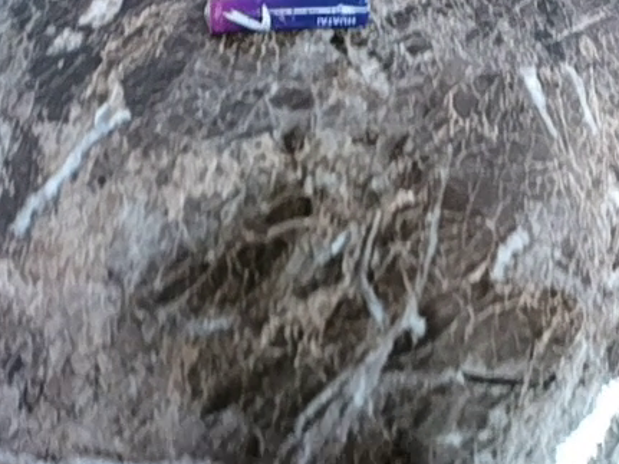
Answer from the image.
**depth of pixel 414,165
I need it in cm. Tell me briefly.**
Along the camera's viewing axis, pixel 414,165 is 12.0 cm out.

**How do pixel 84,446 and pixel 557,191 compare, which is closer to the camera? Answer in a sentence.**
When pixel 84,446 and pixel 557,191 are compared by distance to the camera, the closer is pixel 84,446.

**Say the depth of pixel 534,431. I need it in cm. Tell me briefly.**
The z-distance from the camera to pixel 534,431 is 10.6 cm.

**What's the distance from my viewpoint to pixel 300,132, in cm? Tell me briefly.**
The picture puts pixel 300,132 at a depth of 12.0 cm.

**Quick one: depth of pixel 447,275, in cm? Tell me briefly.**
In camera coordinates, pixel 447,275 has a depth of 11.4 cm.

**How far is pixel 517,333 from me, looking through this camera, in cm? Use a full sentence.**
The distance between the camera and pixel 517,333 comes out to 11.2 cm.

